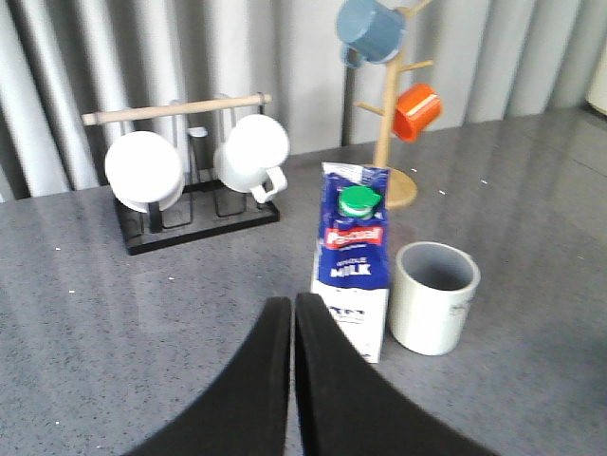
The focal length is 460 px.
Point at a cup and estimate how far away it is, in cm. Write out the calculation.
Pixel: (437, 277)
Edge pixels: (409, 349), (446, 245)
Size in pixels = sqrt((446 - 409)**2 + (349 - 245)**2) = 110 px
Actual size ~ 12.1 cm
Distance from the camera = focal length * actual size / size in pixels = 460 * 12.1 / 110 = 50.6 cm
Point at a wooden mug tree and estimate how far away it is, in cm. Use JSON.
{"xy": [401, 185], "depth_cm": 79.1}
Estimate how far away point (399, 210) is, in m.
0.75
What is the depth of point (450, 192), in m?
0.79
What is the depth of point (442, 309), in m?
0.47
